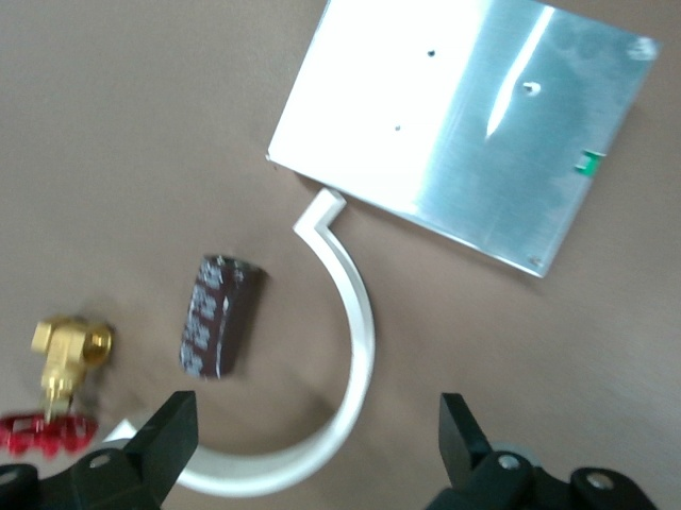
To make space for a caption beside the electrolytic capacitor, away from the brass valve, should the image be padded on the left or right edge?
right

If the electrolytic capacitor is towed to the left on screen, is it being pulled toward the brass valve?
yes

